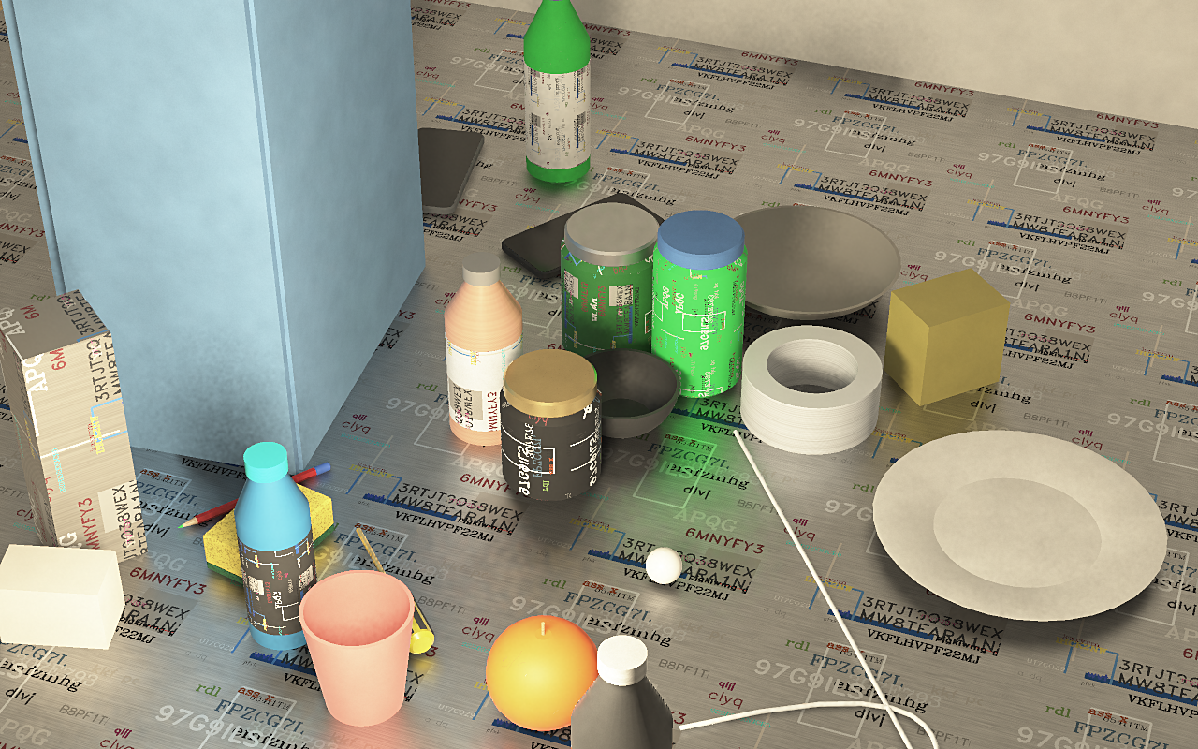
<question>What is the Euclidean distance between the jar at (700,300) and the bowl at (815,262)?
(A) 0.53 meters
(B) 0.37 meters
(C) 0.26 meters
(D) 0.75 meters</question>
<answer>C</answer>
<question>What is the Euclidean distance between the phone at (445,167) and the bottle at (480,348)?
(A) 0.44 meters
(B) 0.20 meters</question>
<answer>A</answer>
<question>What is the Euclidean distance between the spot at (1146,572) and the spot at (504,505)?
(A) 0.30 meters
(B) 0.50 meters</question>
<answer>B</answer>
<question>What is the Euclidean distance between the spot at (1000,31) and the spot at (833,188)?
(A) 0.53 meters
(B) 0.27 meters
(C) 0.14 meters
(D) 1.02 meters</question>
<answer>B</answer>
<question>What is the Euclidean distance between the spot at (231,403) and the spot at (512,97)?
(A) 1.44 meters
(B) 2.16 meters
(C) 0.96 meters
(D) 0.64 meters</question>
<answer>D</answer>
